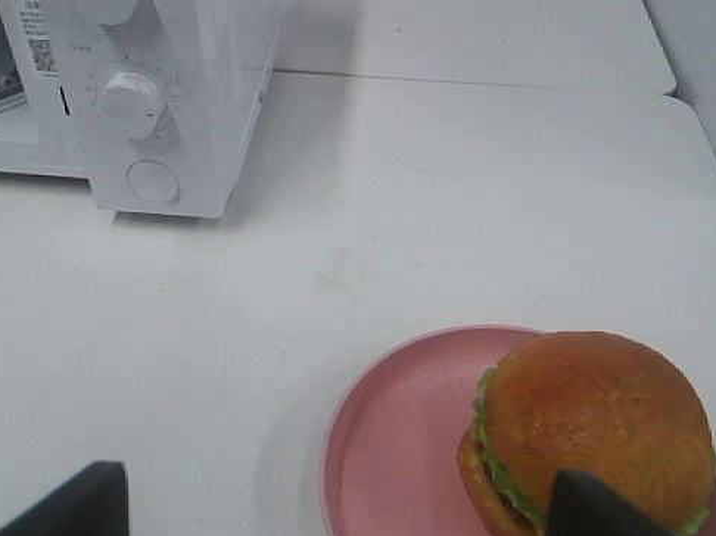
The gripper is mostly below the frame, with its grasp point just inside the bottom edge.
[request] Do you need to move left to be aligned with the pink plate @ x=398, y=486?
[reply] No
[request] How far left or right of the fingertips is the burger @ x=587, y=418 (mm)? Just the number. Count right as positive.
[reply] 102
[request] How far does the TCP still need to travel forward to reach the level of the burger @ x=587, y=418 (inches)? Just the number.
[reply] 6.5
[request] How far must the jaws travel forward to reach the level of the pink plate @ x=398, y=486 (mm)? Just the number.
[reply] 227
